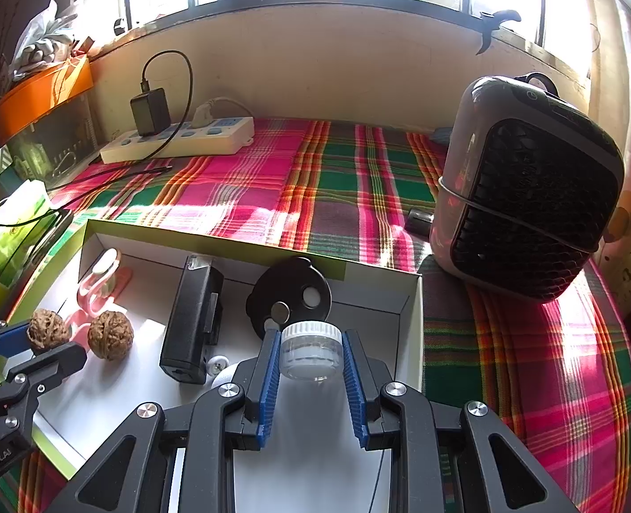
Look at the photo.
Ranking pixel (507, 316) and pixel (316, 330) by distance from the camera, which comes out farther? pixel (507, 316)
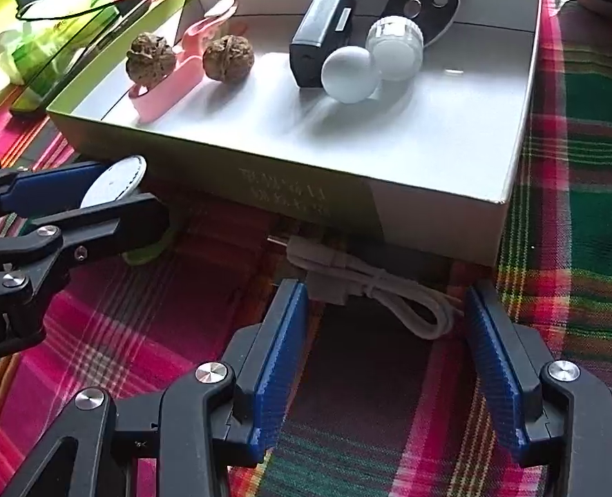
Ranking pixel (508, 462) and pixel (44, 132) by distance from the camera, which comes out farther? pixel (44, 132)
